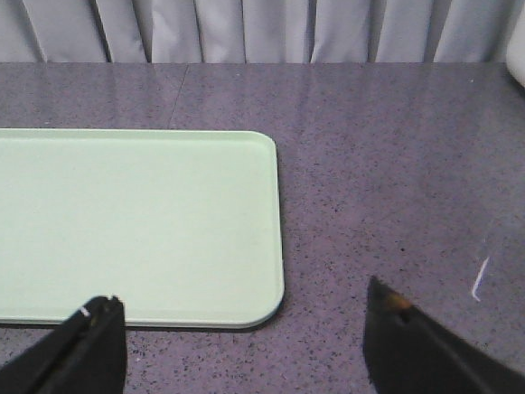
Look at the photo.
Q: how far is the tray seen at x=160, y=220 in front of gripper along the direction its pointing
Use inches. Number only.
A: 11
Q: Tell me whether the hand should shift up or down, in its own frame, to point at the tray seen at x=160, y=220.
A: down
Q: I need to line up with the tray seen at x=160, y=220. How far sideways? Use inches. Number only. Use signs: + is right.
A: -3
